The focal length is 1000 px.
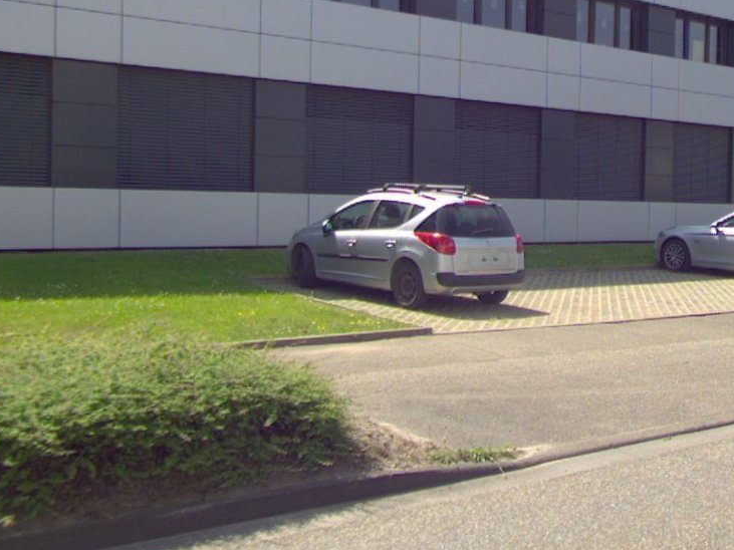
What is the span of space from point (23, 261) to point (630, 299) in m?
9.54

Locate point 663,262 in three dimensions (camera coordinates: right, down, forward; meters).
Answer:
(6.25, -0.24, 20.45)

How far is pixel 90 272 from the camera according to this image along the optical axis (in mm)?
14985

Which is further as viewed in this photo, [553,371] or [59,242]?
[59,242]

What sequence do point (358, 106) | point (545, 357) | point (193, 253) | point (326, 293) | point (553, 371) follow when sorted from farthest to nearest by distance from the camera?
point (358, 106)
point (193, 253)
point (326, 293)
point (545, 357)
point (553, 371)

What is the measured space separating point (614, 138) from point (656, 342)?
53.9 feet

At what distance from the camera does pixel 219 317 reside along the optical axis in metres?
11.3

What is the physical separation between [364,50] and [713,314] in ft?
35.8

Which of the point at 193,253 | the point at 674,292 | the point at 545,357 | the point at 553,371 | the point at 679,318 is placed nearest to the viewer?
the point at 553,371

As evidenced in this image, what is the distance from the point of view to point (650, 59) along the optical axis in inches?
1042

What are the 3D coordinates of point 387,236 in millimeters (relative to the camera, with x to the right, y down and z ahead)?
(298, -507, 13489)

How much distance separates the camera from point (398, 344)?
1032cm

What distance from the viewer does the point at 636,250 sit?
2216 cm

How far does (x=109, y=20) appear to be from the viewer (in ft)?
61.5

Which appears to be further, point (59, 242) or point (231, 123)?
point (231, 123)

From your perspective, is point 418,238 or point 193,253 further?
point 193,253

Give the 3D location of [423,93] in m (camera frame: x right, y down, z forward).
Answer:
(1.32, -3.98, 22.54)

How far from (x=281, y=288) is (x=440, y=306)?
2.82 metres

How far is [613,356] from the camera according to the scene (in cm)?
985

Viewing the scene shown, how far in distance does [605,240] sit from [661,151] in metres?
3.17

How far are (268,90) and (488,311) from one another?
944 cm

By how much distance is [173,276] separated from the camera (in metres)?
15.0

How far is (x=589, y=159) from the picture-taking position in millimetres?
25875
